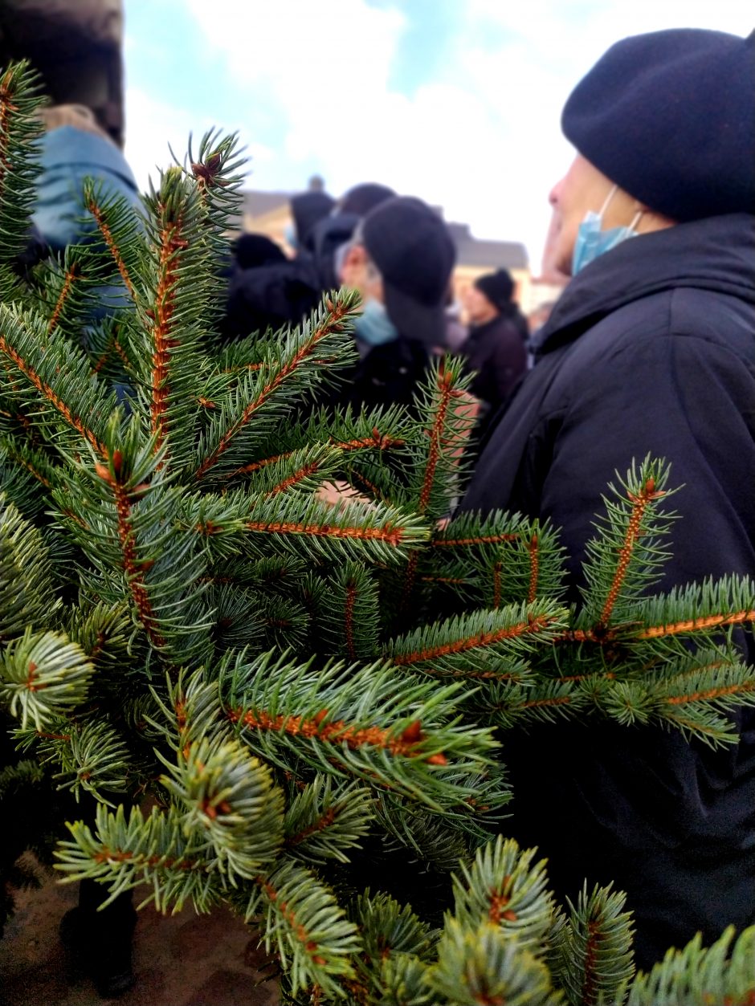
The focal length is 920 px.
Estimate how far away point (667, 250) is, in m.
0.88
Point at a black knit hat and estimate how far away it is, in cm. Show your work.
Pixel: (412, 265)
Endpoints: (397, 196), (430, 345)
Span in pixels = sqrt((430 - 397)^2 + (345 - 196)^2) = 153 px
Real span ≈ 29.1 cm
Distance from the camera = focal length * real span / span in pixels = 920 * 29.1 / 153 = 175.0 cm
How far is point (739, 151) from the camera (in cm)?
88.7
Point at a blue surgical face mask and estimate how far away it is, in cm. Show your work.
Pixel: (598, 237)
Endpoints: (572, 274), (639, 210)
Span in pixels = sqrt((639 - 572)^2 + (274 - 210)^2) = 93 px
Real span ≈ 10.2 cm
Distance from the camera = focal length * real span / span in pixels = 920 * 10.2 / 93 = 100.9 cm
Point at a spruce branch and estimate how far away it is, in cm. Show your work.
Pixel: (357, 726)
Endpoints: (225, 687), (486, 763)
Span in pixels = sqrt((486 - 225)^2 + (763 - 687)^2) = 272 px
Real span ≈ 13.8 cm
Distance from the camera = focal length * real span / span in pixels = 920 * 13.8 / 272 = 46.7 cm
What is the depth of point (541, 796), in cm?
72.2
